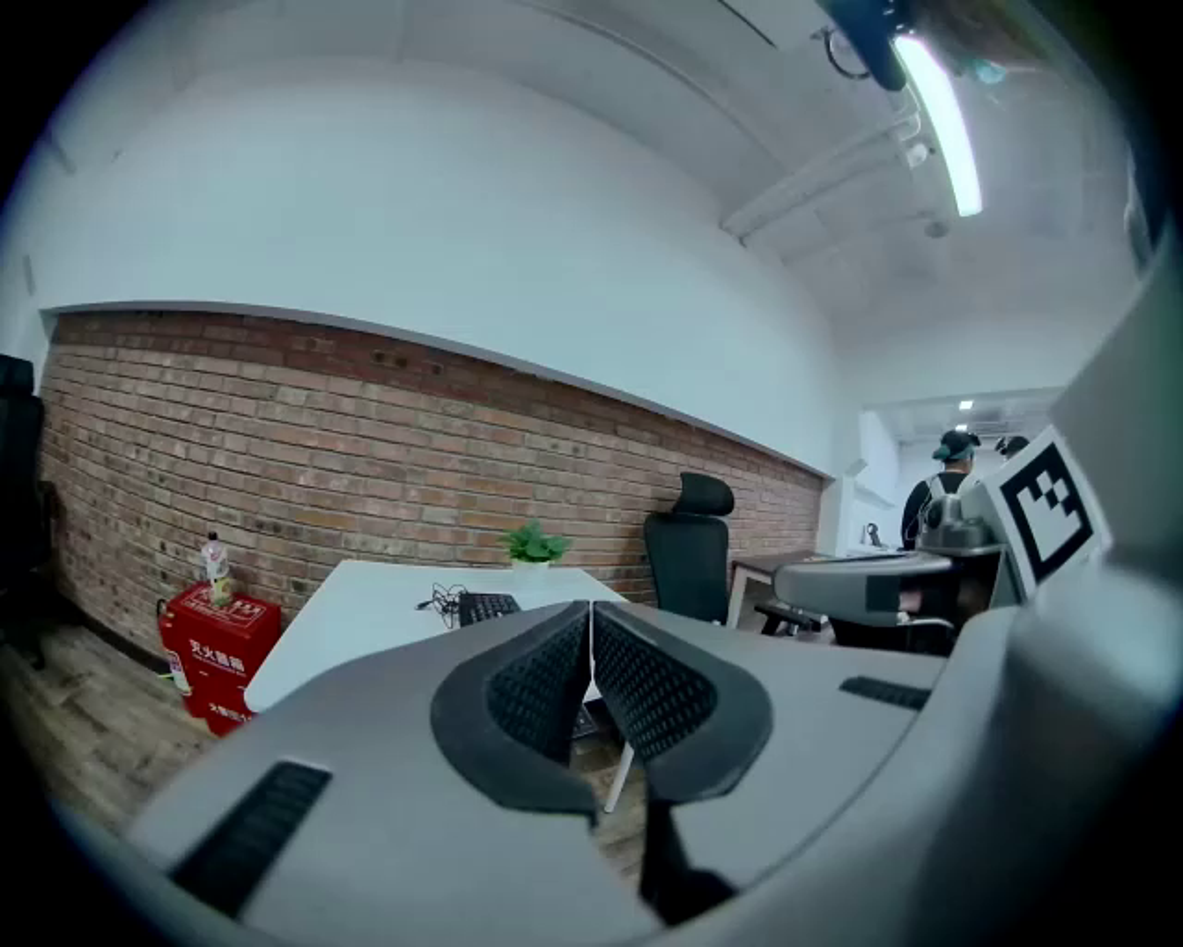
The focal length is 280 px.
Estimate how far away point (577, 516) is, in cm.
105.9
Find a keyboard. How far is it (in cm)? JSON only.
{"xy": [477, 607], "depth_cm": 55.5}
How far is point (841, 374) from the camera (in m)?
2.276
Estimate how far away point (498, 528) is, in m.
0.920
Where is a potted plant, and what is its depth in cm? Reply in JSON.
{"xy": [531, 550], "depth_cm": 69.3}
